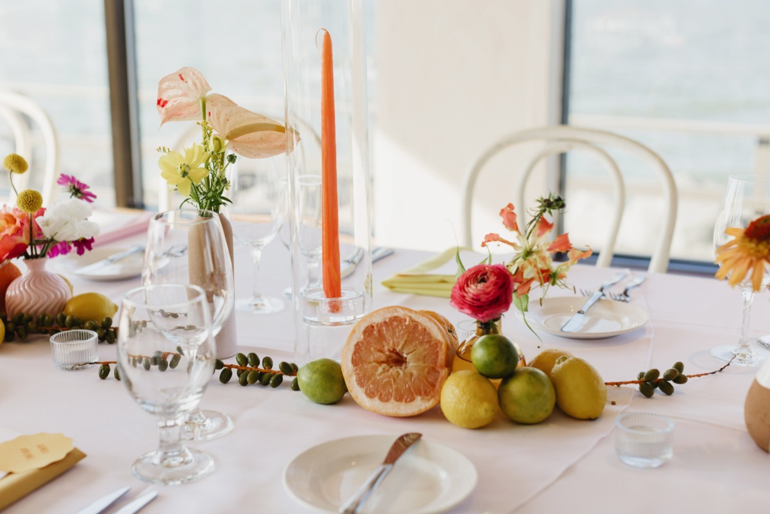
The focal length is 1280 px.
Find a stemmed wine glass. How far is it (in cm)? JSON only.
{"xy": [201, 268], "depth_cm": 124.6}
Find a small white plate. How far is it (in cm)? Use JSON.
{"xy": [594, 318], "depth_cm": 155.2}
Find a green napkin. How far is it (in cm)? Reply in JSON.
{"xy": [424, 277], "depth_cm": 169.2}
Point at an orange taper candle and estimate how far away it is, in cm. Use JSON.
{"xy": [328, 175], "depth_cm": 134.9}
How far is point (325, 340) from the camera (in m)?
1.365
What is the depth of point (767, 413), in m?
1.194
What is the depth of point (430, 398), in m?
1.261
